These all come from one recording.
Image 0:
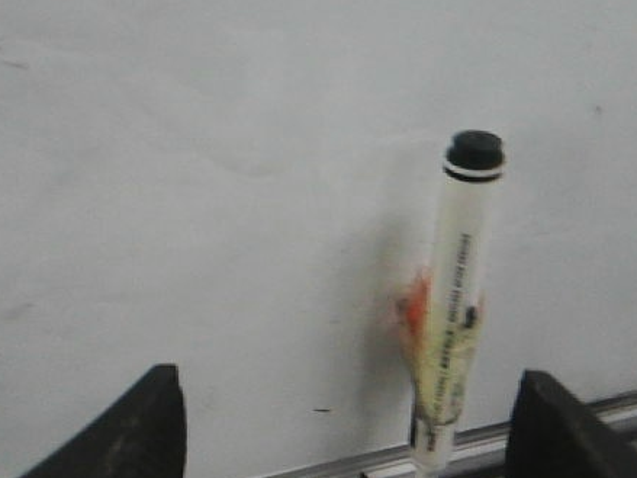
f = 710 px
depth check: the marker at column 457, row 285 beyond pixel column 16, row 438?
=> no
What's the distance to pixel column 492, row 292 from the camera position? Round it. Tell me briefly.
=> The camera is 0.21 m from pixel column 492, row 292.
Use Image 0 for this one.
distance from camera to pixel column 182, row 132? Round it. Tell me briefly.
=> That's 0.16 m.
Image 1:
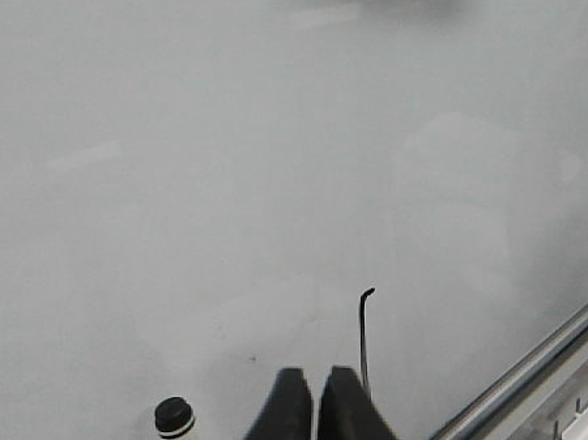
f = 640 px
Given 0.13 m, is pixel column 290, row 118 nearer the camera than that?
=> no
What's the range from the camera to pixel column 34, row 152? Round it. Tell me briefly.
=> Somewhere near 0.21 m.
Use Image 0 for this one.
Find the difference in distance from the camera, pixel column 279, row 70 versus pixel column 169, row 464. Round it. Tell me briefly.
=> The gap is 0.06 m.
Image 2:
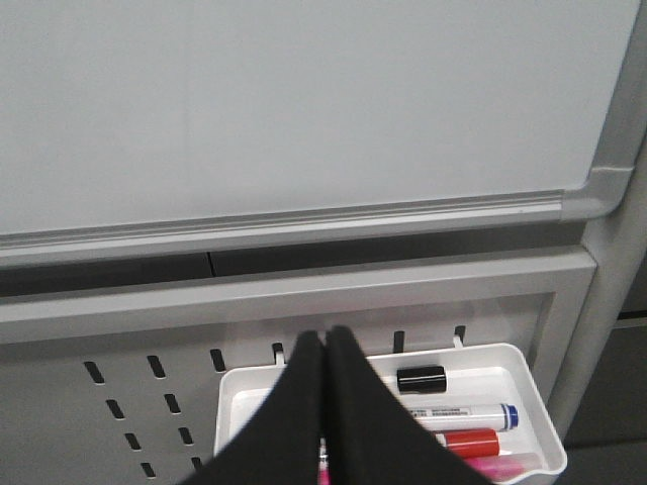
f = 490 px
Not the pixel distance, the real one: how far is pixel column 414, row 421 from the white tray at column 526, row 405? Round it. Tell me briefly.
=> Around 0.32 m.
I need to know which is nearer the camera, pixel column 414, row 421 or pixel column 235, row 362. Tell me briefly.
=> Pixel column 414, row 421 is closer.
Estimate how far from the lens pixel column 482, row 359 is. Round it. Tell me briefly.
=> It's about 0.36 m away.
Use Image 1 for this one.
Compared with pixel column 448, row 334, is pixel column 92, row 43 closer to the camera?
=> yes
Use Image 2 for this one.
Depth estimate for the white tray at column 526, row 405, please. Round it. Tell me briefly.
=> The depth is 0.35 m.
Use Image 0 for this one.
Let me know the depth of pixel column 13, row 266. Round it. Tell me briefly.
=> 0.16 m from the camera.
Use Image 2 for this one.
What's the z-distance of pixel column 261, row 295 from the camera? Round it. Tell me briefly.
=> Depth: 0.30 m.
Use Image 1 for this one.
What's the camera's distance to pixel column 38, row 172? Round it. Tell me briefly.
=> 0.21 m, roughly.
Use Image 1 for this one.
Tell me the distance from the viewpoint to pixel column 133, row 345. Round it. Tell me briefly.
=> I'd estimate 0.24 m.
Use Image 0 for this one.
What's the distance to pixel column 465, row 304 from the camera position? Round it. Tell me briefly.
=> About 0.15 m.
